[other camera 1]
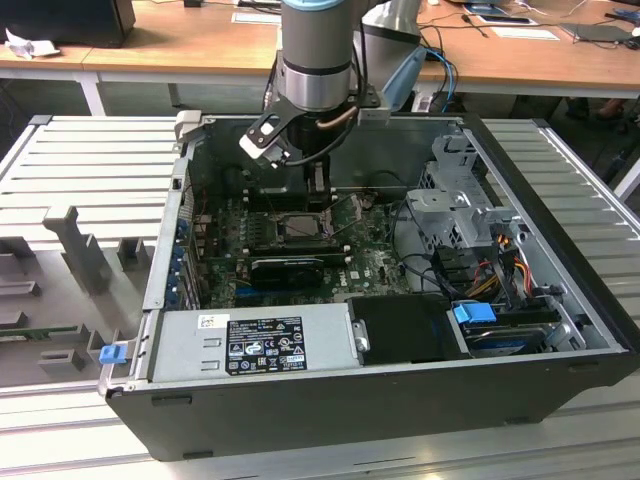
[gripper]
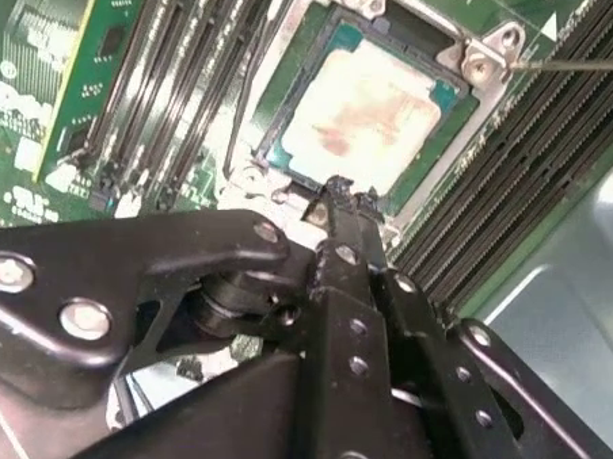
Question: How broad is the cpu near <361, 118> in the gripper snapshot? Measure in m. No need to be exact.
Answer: 0.04

